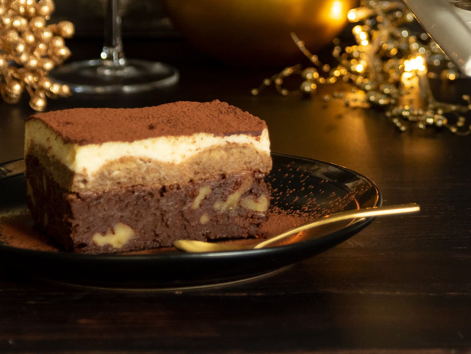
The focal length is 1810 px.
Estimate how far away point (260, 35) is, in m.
1.16
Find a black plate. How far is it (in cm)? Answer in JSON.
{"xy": [13, 232], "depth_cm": 80.7}
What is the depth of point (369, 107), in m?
1.12
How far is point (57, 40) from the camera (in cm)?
110.3
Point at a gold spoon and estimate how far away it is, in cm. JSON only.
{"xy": [296, 231], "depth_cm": 78.5}
